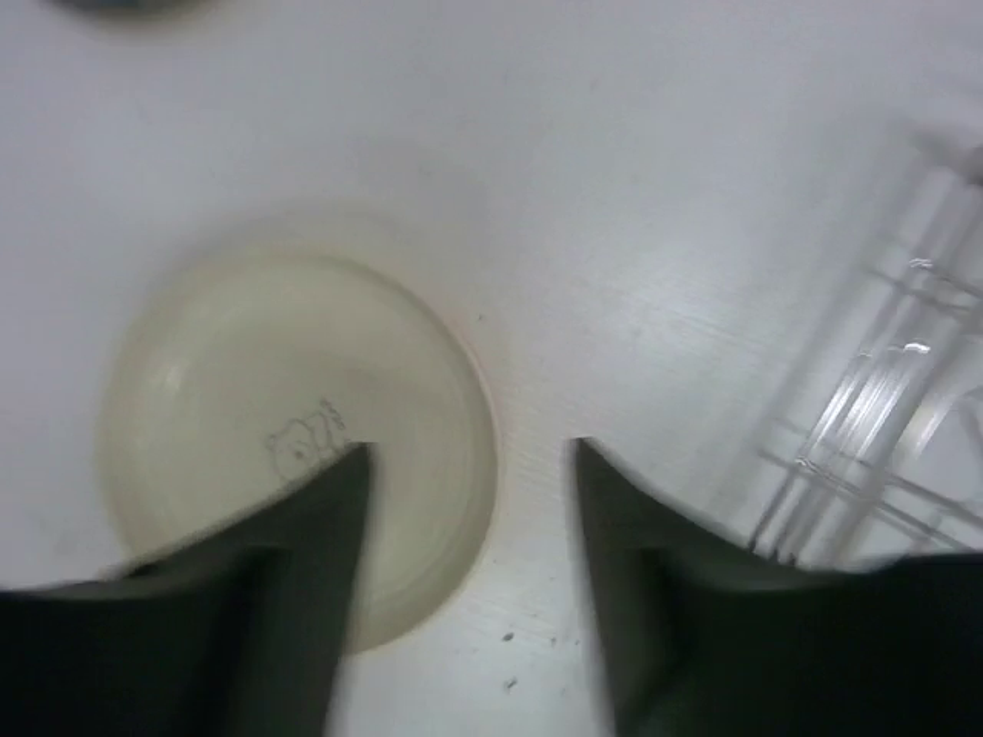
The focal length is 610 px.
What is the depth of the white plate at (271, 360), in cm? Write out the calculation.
Real size ≈ 22.2 cm
Edge pixels: (121, 356), (491, 514)
Size in pixels = √((491 - 121)² + (514 - 356)²) = 402 px
Distance = focal length · real size / size in pixels = 610 · 22.2 / 402 = 33.7 cm
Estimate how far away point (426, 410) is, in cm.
31.0
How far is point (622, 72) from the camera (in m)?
0.317
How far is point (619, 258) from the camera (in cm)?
32.2
